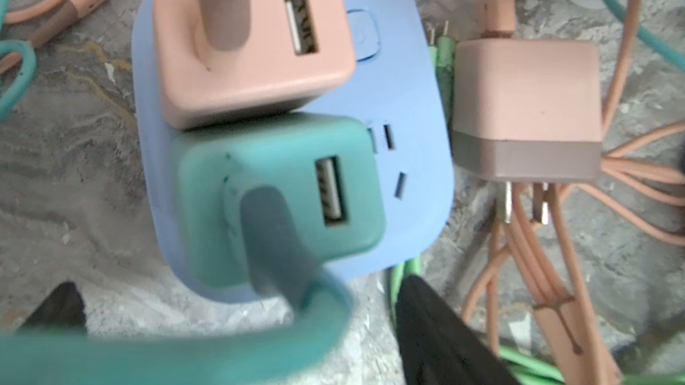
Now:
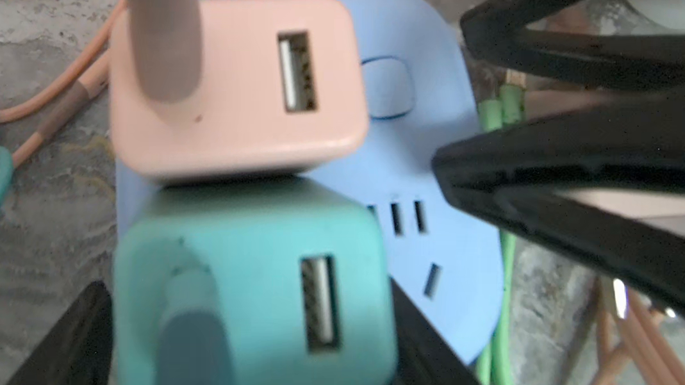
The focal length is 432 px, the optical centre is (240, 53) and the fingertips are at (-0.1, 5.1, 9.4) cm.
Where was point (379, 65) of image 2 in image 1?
[353, 16]
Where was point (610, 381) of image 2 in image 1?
[494, 273]
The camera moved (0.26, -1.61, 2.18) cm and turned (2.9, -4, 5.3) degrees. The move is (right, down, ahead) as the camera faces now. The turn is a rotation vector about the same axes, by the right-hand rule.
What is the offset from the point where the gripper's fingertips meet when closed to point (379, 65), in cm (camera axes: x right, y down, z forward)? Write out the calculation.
Match in image 1: (353, 16)
Lens distortion: small, but non-square pixels can throw off triangulation
Estimated depth ~ 11.8 cm
Right of the camera = (x - centre x) * depth / focal length = (379 - 240) * 11.8 / 432 = 3.8 cm
Down from the camera = (y - centre y) * depth / focal length = (65 - 53) * 11.8 / 432 = 0.3 cm
Offset = (right, down, depth) - fingertips = (3.8, 0.3, 11.8) - (-0.1, 5.1, 9.4) = (3.9, -4.8, 2.4) cm
Between the fingers? no
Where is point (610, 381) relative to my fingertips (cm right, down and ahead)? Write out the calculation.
Match in image 1: (494, 273)
Lens distortion: small
Without the rotation = (494, 273) rotated by (-2.9, 4, -5.3) degrees = (566, 285)
Parallax in y = 285 - 381 = -96 px
Pixels from centre = 285 - 53 = 232 px
Depth = (focal length * move down - pixels from centre * move ahead) / parallax = (432 * (-1.61) - 232 * 2.18) / (-96) = (-695.52 - 505.76) / (-96) = -1201.28 / (-96) = 12.5 cm
Right of the camera ~ 10.8 cm
Down from the camera ~ 8.9 cm
Offset = (right, down, depth) - fingertips = (10.8, 8.9, 12.5) - (-0.1, 5.1, 9.4) = (10.9, 3.8, 3.1) cm
Between the fingers? no
